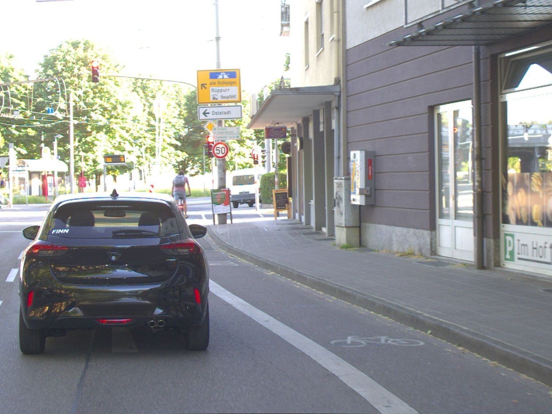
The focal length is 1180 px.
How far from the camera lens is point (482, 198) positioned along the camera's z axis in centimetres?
1757

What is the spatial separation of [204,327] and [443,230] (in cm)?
986

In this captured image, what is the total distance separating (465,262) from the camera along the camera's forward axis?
59.7 feet

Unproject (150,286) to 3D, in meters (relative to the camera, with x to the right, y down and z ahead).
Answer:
(-1.05, 0.66, 9.86)

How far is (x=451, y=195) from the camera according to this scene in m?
19.1

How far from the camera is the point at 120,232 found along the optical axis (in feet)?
32.8

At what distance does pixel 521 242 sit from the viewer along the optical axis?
16.2 meters

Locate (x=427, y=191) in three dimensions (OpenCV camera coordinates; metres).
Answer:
(2.54, -0.25, 19.87)

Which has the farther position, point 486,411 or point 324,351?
point 324,351

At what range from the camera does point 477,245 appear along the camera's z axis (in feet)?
58.8

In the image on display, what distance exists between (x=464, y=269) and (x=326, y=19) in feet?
45.9

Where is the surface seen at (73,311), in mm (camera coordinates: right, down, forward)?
(-1671, 853, 9731)

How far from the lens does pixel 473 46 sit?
53.7ft

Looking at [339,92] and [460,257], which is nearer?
[460,257]

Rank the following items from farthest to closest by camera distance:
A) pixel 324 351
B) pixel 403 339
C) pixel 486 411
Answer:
pixel 403 339
pixel 324 351
pixel 486 411

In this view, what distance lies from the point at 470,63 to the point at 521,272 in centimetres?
349

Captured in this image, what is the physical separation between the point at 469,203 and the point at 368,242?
512 cm

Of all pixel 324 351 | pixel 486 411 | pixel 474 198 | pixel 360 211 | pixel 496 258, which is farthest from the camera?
pixel 360 211

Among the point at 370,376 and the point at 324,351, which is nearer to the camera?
the point at 370,376

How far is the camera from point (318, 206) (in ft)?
114

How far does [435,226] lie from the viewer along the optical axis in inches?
768

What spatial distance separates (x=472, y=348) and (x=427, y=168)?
9132 mm

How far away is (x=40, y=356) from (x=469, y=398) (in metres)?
3.64
